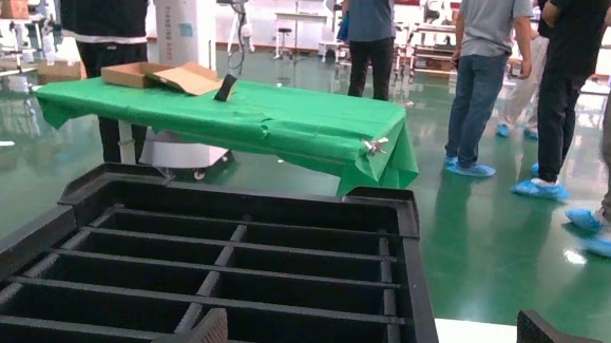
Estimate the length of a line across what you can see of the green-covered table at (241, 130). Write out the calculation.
Physical span ≈ 132.4 cm
Opposite edges: (39, 101), (415, 155)
Span in the image = √((415 − 39)² + (155 − 101)²) = 380 px
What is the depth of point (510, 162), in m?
3.166
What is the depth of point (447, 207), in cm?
238.1
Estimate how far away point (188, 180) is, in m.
2.406
